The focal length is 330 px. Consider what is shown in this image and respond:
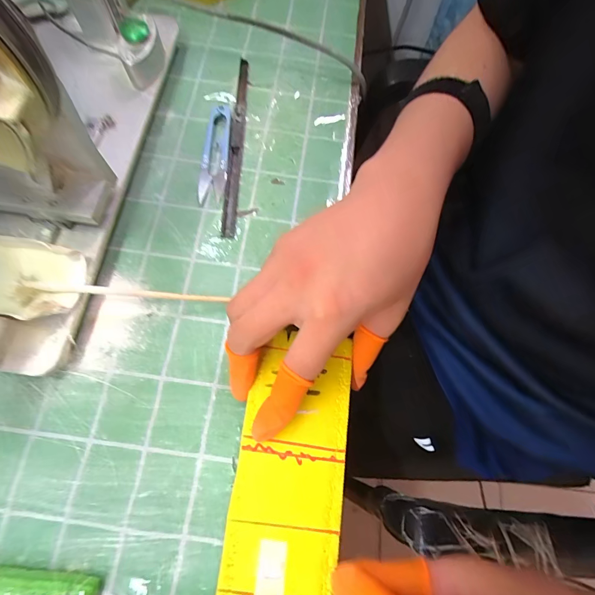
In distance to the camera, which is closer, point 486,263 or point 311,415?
point 311,415

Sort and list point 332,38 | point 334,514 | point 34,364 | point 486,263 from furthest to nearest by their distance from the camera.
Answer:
point 332,38
point 486,263
point 34,364
point 334,514

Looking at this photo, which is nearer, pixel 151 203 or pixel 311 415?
pixel 311 415

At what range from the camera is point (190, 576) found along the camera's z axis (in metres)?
0.21

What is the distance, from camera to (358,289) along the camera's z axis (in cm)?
17.9

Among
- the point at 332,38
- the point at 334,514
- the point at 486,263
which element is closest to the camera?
the point at 334,514

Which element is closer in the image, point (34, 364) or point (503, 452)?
point (34, 364)

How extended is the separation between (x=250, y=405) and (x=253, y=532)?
2.79 inches

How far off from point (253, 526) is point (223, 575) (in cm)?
2.9

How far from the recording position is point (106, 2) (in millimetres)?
289

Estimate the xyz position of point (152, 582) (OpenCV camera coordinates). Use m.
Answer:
(-0.089, 0.176, 0.204)

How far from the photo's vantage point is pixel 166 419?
234mm

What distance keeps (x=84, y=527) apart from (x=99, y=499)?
1.7cm

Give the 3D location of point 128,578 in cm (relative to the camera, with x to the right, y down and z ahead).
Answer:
(-10.4, 17.3, 20.4)

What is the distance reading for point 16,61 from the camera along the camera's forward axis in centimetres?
13.7

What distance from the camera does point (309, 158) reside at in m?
0.31

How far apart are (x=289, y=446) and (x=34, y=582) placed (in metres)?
0.16

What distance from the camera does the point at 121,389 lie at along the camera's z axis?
9.35 inches

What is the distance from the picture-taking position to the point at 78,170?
23.8 cm

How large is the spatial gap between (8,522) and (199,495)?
0.391 feet

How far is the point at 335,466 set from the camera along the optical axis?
0.21m

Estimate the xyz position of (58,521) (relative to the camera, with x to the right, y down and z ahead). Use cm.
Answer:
(-15.3, 14.3, 21.1)

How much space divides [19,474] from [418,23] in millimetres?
800
